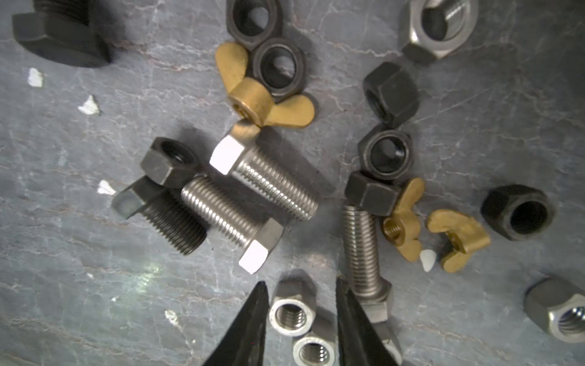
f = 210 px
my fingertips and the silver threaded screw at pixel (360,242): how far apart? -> 1.4 inches
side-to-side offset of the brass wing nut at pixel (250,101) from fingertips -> left: 0.9 inches
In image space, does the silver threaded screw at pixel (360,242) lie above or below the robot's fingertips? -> above
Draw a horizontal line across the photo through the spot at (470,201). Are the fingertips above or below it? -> below
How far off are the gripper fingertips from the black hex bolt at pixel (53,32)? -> 5.6 inches
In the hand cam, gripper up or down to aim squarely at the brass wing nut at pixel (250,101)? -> up
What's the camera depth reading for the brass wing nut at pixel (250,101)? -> 3.2 inches
